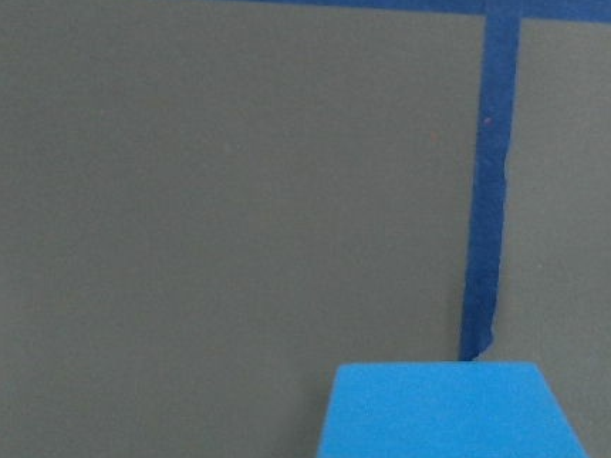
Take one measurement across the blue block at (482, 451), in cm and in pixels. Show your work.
True size ≈ 4.8 cm
Edge pixels: (318, 451), (583, 451)
Size in pixels = 583 − 318 = 265 px
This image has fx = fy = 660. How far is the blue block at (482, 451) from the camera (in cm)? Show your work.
Depth = focal length × true size / size in pixels = 660 × 4.8 / 265 = 12.0 cm
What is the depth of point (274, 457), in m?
0.194
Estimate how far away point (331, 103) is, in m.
0.184
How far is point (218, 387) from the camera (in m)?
0.192
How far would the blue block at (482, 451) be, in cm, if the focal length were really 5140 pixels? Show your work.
Depth = focal length × true size / size in pixels = 5140 × 4.8 / 265 = 93.1 cm
